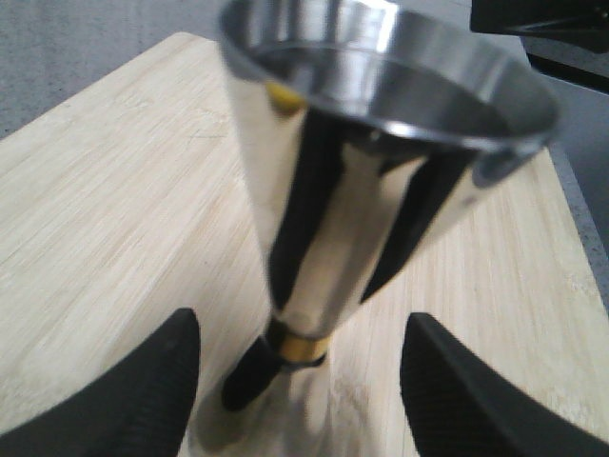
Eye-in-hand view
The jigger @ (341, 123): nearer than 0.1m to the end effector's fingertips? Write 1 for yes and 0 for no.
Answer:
1
